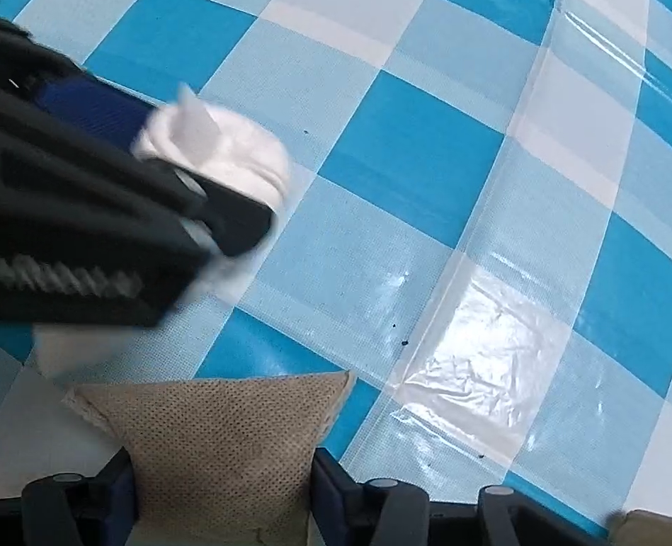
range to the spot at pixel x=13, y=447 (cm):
14.7
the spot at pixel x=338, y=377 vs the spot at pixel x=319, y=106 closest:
spot at pixel x=338, y=377
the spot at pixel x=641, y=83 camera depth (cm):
21.3
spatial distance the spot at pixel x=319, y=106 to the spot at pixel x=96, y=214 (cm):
13.5
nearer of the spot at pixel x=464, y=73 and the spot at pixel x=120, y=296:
spot at pixel x=120, y=296
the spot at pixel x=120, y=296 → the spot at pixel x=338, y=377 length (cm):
7.9
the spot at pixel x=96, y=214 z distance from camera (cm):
6.8
